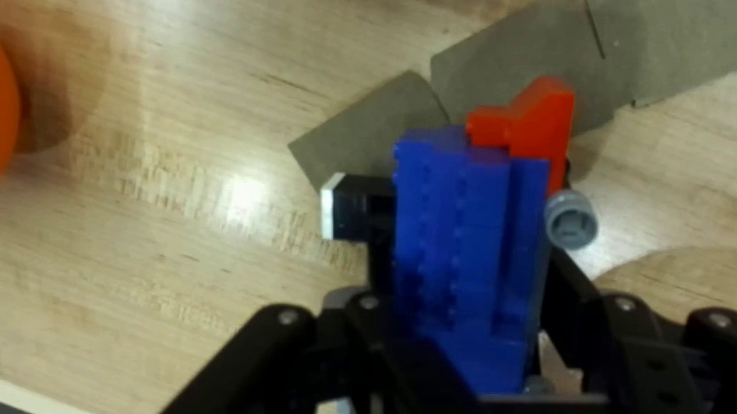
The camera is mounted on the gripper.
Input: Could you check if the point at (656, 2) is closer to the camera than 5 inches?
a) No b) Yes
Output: a) No
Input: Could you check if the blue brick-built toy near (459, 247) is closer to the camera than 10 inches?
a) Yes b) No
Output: a) Yes
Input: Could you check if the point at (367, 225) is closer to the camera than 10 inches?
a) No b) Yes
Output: b) Yes
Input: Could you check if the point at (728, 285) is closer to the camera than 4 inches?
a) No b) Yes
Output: a) No
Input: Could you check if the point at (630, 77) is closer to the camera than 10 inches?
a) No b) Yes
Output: b) Yes
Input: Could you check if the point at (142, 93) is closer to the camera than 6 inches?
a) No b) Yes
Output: a) No
